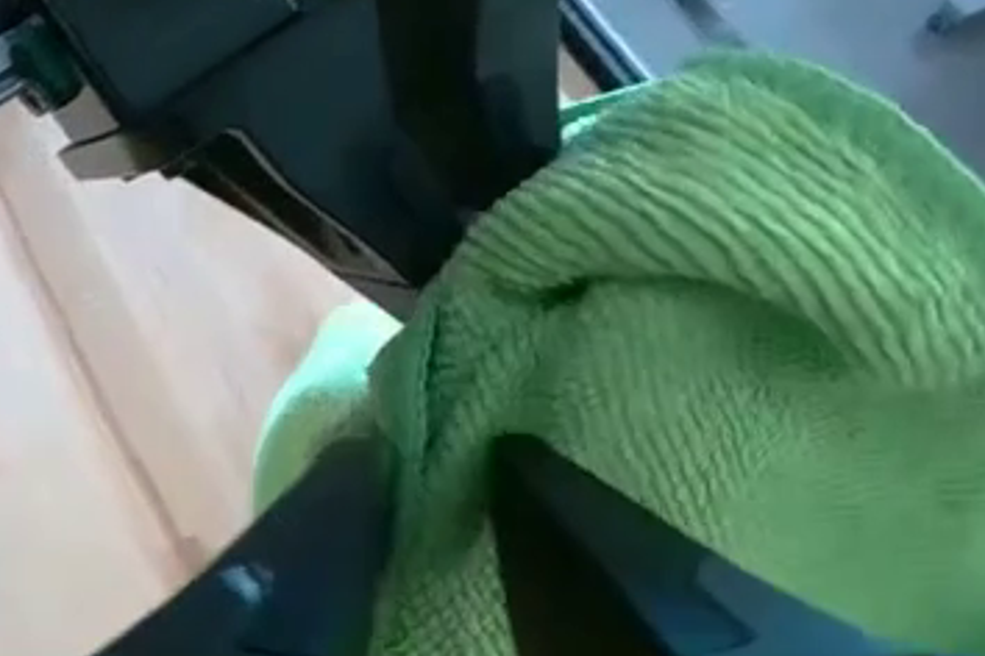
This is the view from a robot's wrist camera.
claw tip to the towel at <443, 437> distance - 0.6 cm.
